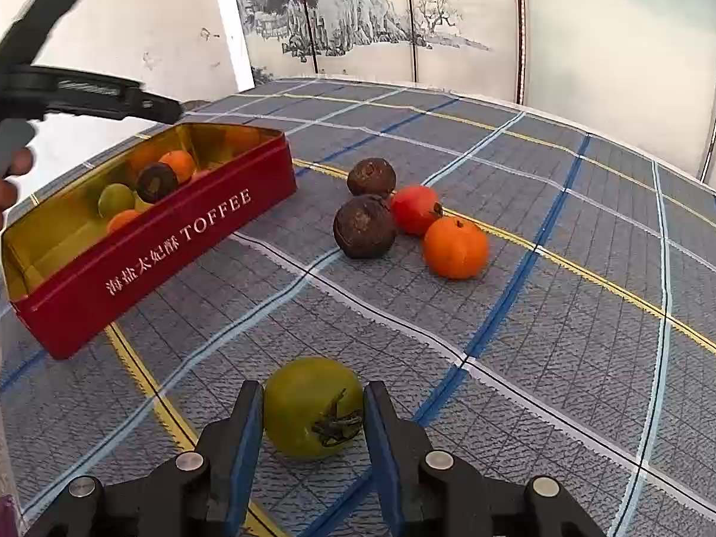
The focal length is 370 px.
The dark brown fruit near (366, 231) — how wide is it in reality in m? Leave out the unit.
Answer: 0.036
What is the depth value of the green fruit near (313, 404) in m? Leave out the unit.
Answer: 0.110
